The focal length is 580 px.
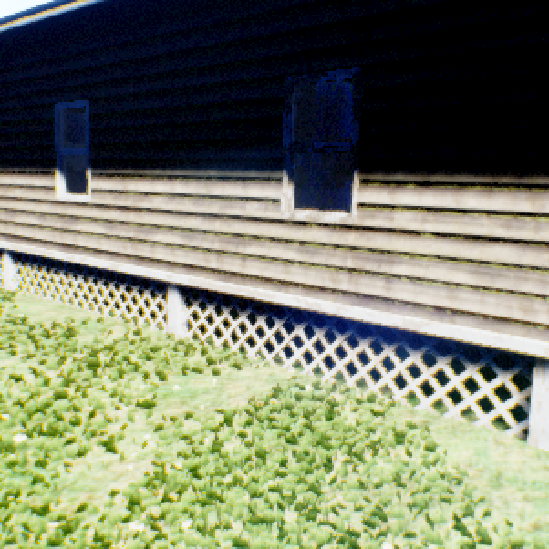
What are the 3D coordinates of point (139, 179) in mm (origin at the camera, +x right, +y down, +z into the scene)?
(-1939, -1397, 8464)

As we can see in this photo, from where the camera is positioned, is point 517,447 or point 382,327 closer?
point 517,447

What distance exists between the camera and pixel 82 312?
9.80 meters

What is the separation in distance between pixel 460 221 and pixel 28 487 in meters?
4.22

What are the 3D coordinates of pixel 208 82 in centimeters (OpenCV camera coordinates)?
(-82, -244, 733)

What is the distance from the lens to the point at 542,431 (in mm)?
5105

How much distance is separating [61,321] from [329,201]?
16.4 ft

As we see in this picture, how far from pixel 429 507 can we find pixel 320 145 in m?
3.77

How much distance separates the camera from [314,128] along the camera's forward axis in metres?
10.1

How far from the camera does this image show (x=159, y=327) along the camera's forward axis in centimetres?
896

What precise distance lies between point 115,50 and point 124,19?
0.80 metres

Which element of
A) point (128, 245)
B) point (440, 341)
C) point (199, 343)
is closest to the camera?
point (440, 341)

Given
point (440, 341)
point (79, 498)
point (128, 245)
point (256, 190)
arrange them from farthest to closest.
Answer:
point (128, 245) → point (256, 190) → point (440, 341) → point (79, 498)

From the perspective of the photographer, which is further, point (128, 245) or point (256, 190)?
point (128, 245)

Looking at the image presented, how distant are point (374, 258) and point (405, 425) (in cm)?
168

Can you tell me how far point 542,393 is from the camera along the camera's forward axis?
5.06 metres

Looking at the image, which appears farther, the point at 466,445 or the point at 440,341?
the point at 440,341

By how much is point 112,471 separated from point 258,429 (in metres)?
1.29

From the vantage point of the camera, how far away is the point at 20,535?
154 inches

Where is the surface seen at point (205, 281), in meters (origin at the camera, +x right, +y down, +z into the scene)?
(-0.89, 0.07, 7.61)

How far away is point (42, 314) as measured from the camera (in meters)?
9.66

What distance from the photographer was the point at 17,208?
1097 cm

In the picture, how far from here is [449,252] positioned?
5.47m
